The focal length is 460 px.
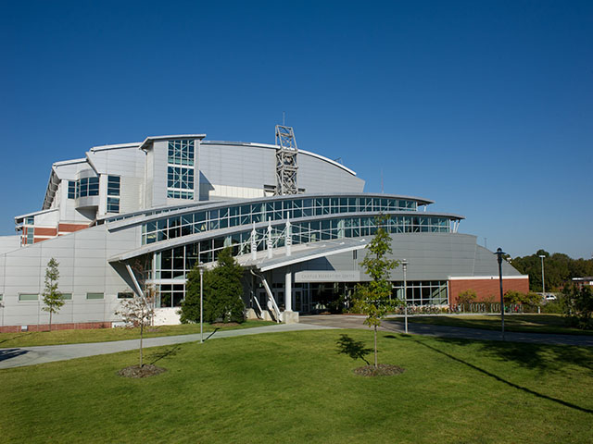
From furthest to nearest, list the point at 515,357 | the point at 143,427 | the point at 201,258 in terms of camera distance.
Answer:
the point at 201,258 → the point at 515,357 → the point at 143,427

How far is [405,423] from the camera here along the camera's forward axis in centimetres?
970

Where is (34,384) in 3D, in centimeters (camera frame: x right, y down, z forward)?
(-790, 491, 1393)

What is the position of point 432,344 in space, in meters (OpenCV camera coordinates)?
(5.30, 4.80, 18.03)

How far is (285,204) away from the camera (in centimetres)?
4666

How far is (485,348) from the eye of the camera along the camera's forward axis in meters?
16.4

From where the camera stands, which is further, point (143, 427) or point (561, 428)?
point (143, 427)

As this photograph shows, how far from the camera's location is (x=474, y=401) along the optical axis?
1071 centimetres

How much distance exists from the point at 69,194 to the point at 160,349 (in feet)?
145

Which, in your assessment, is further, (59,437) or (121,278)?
(121,278)

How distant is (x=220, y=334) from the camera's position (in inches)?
933

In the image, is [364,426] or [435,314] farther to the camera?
[435,314]

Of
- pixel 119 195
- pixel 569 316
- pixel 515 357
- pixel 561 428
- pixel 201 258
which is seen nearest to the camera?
pixel 561 428

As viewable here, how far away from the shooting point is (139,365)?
15.9 meters

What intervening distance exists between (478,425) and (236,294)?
2161cm

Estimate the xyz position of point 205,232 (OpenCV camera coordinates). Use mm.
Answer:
(-6988, 816, 35344)

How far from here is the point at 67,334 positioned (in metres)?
25.6

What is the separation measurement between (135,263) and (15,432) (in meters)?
24.6

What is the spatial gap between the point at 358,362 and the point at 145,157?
1730 inches

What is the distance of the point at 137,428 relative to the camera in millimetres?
10414

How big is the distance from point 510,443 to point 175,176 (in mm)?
43249

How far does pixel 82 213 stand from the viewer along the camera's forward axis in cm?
5631

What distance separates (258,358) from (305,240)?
85.6ft
